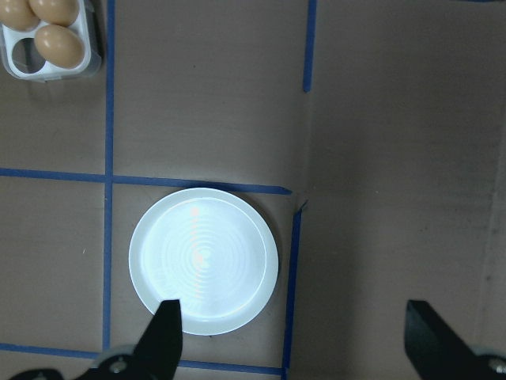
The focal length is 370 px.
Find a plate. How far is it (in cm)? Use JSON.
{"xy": [204, 261], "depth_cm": 46.2}
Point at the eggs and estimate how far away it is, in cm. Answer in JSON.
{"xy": [58, 46], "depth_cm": 38.9}
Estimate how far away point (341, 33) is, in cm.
42.8
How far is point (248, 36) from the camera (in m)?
0.43
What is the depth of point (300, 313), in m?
0.47
